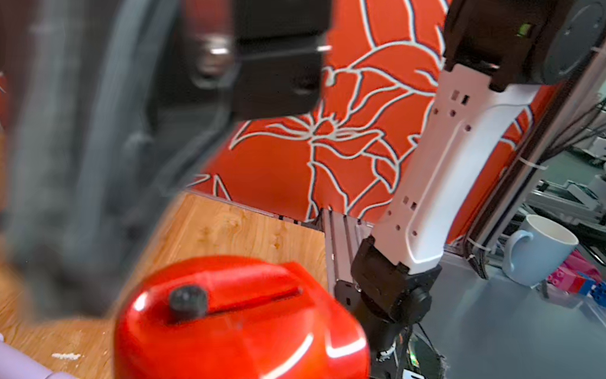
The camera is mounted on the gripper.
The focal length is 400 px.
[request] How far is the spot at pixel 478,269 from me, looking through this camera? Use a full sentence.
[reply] From where the picture was taken, the spot at pixel 478,269 is about 31.8 inches away.
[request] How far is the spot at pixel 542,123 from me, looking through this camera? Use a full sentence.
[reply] From where the picture was taken, the spot at pixel 542,123 is about 28.7 inches away.
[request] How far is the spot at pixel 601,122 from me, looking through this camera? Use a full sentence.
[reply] From where the picture was taken, the spot at pixel 601,122 is about 28.1 inches away.
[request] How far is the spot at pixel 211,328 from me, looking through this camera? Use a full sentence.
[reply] From where the picture was taken, the spot at pixel 211,328 is about 2.3 inches away.
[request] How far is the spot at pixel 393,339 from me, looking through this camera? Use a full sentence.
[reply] From where the picture was taken, the spot at pixel 393,339 is about 20.3 inches away.
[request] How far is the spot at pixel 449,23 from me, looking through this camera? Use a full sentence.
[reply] From where the picture was taken, the spot at pixel 449,23 is about 15.5 inches away.
